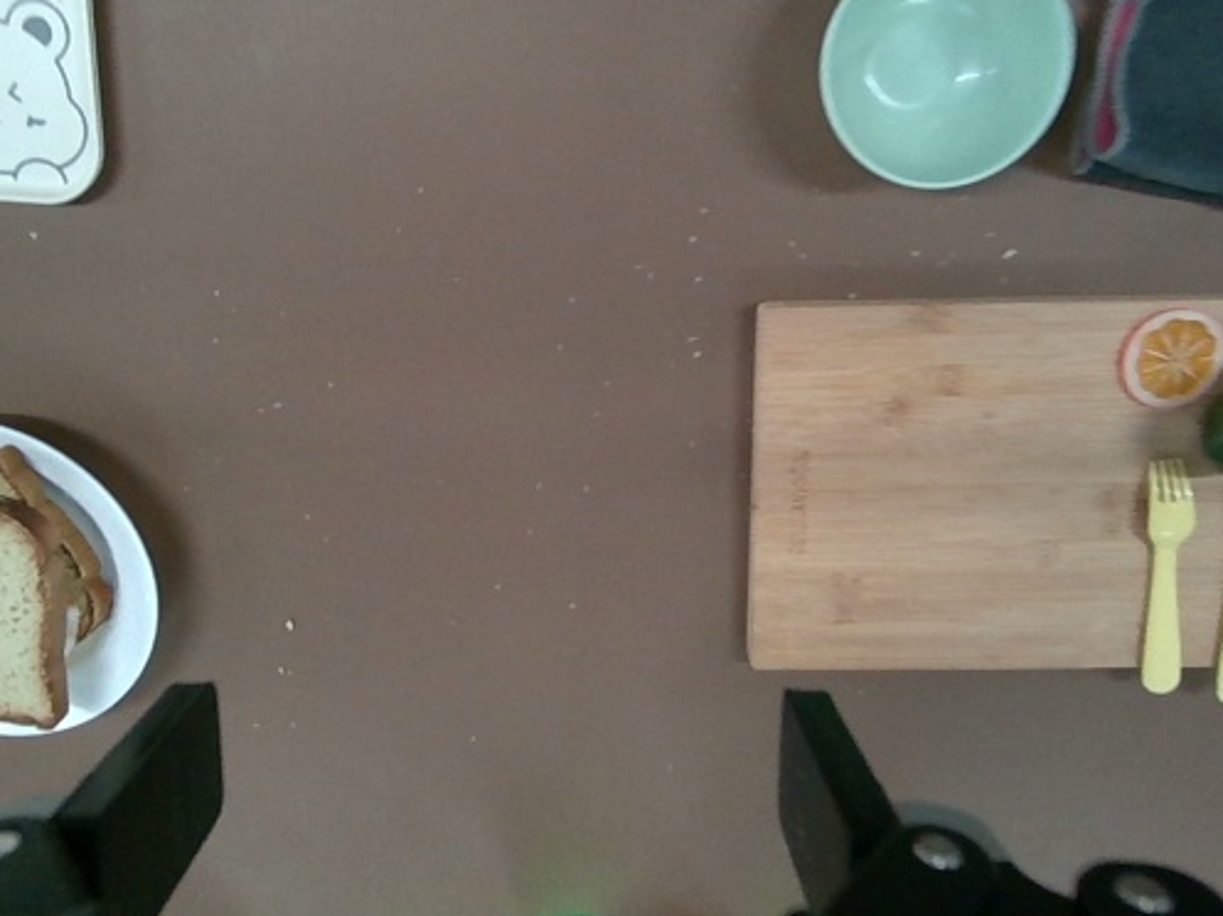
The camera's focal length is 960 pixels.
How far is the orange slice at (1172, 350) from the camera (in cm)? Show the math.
Actual size ~ 5.6 cm
Endpoints: (1172, 311), (1172, 407)
Size in pixels = 407 - 311 = 96 px
Distance from the camera = focal length * actual size / size in pixels = 960 * 5.6 / 96 = 56.0 cm
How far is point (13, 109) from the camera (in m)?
0.54
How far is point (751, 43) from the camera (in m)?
0.51
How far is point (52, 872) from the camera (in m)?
0.10
